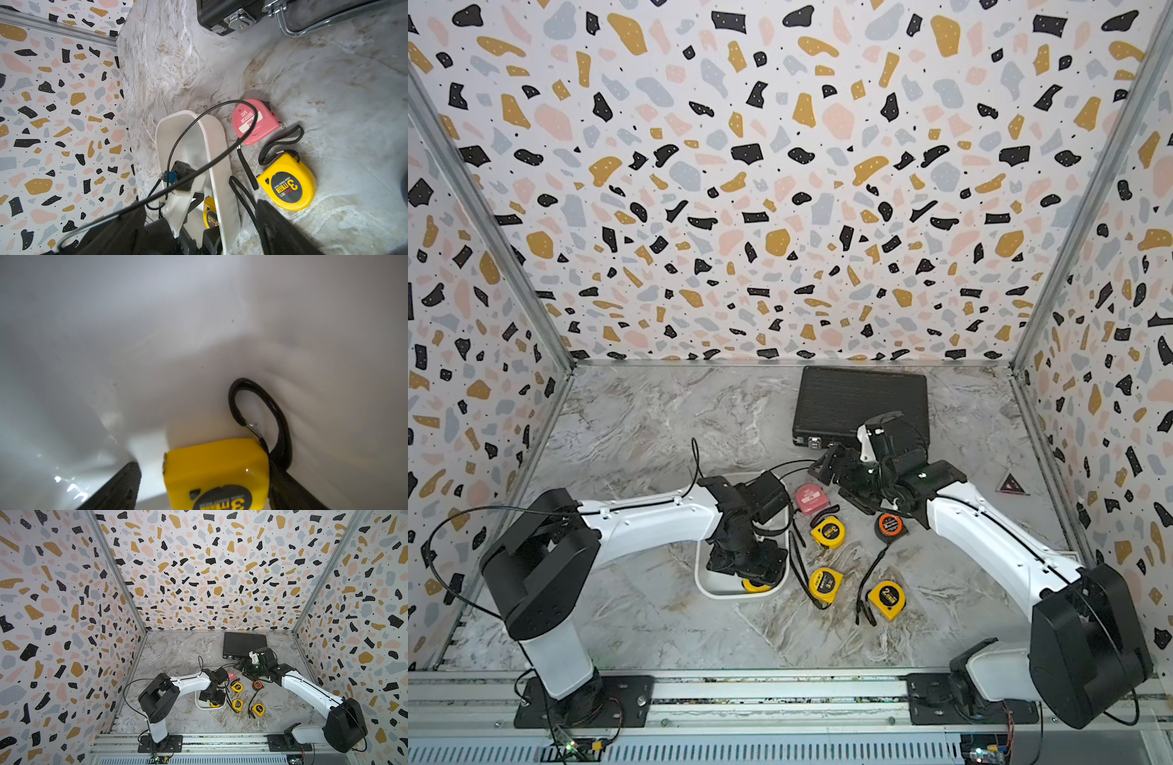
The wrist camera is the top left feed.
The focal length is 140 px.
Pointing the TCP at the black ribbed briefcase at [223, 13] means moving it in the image up.
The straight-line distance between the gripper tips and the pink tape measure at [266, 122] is 140 mm.
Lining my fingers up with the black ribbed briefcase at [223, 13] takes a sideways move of 26 mm right.
